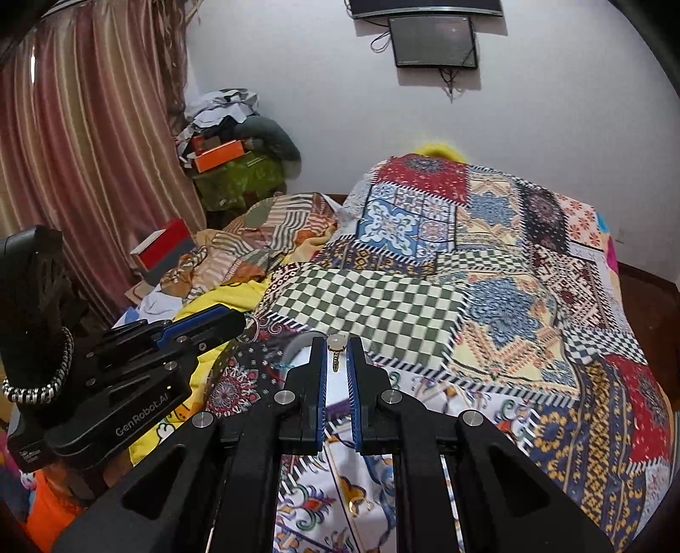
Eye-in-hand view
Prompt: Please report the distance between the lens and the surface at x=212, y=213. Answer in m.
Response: 1.62

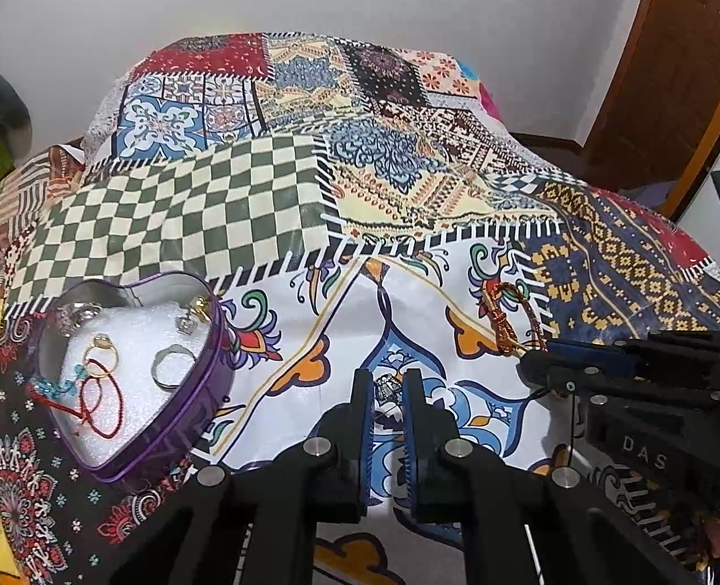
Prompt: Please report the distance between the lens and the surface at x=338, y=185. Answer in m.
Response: 0.21

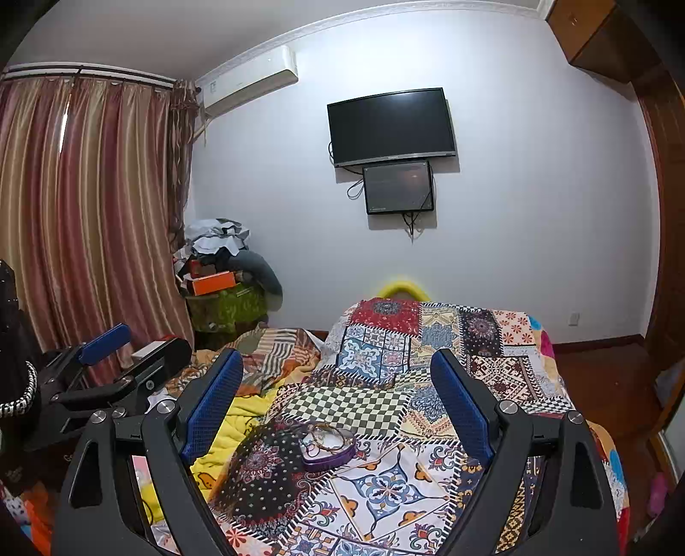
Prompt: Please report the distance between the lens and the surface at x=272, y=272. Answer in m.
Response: 1.81

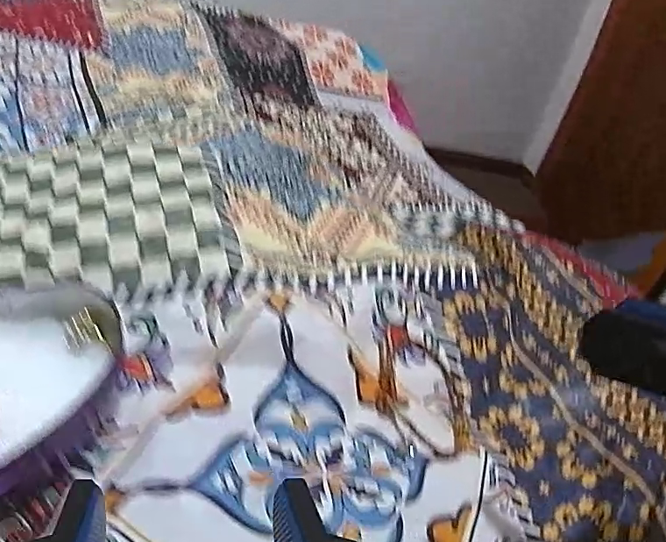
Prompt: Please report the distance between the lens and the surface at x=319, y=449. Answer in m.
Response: 0.23

